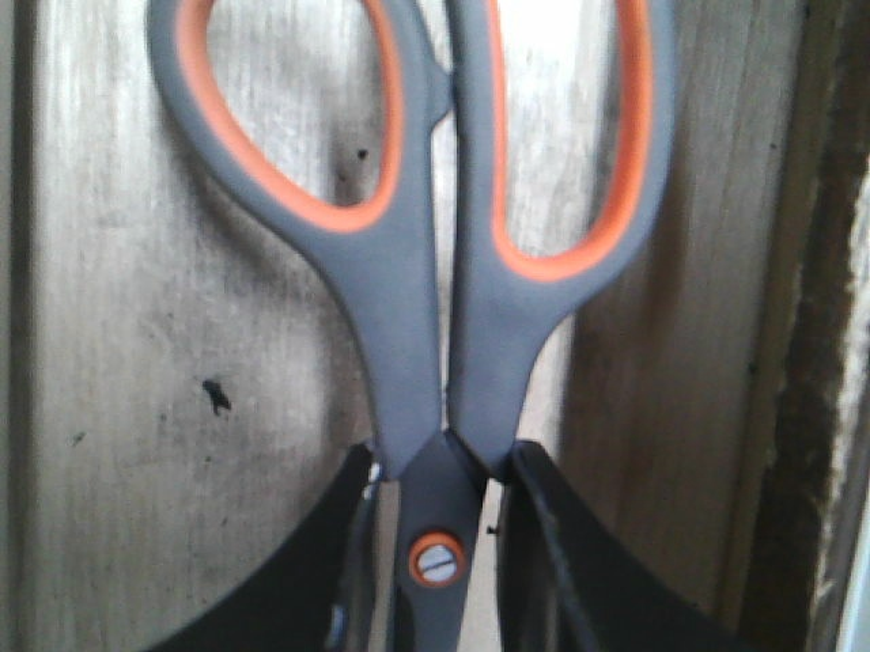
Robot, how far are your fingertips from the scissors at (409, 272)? About 0.040 m straight-line.
